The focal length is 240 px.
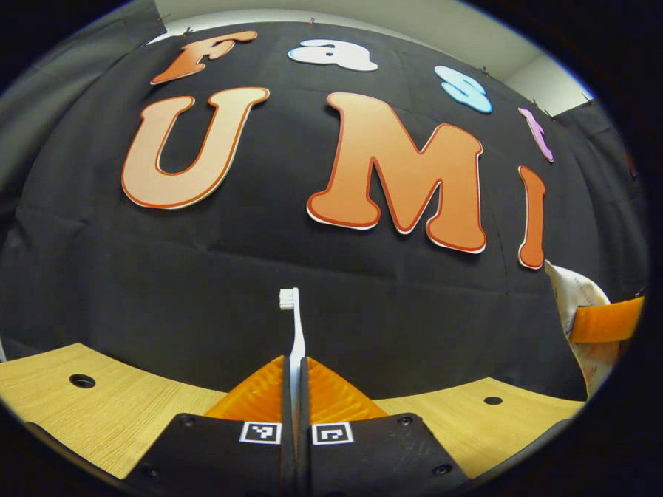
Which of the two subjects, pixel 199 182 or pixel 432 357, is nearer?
pixel 199 182

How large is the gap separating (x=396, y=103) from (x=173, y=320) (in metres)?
0.719

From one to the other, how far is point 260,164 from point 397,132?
0.280 m

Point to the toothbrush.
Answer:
(298, 331)

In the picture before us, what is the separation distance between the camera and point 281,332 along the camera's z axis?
0.371 meters

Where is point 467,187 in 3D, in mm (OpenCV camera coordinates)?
(300, -147, 436)

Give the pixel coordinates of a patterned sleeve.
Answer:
[576, 286]

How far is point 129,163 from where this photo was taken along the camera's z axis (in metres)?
0.334

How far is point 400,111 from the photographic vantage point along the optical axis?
17.49 inches

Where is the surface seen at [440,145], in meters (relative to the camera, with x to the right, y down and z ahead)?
(0.251, -0.251, 0.436)

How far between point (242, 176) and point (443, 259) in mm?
411

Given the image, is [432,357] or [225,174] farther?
[432,357]

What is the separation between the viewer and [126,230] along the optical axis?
0.328 meters

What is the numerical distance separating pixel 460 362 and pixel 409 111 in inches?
26.75

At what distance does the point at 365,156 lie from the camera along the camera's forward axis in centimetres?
39.1

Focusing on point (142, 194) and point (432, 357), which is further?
point (432, 357)

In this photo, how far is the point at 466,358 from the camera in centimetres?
44.9

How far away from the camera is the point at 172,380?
318mm

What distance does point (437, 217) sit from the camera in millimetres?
415

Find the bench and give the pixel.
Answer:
(62, 410)
